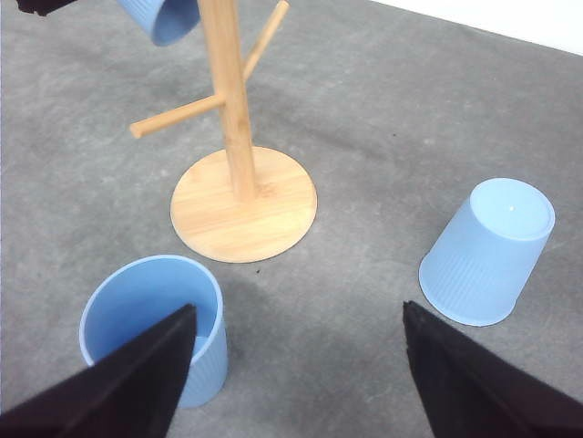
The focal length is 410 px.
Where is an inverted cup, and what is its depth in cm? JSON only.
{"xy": [487, 251], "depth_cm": 29.3}
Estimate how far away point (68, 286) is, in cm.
38.3
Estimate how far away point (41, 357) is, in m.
0.343
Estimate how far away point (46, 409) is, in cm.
7.1
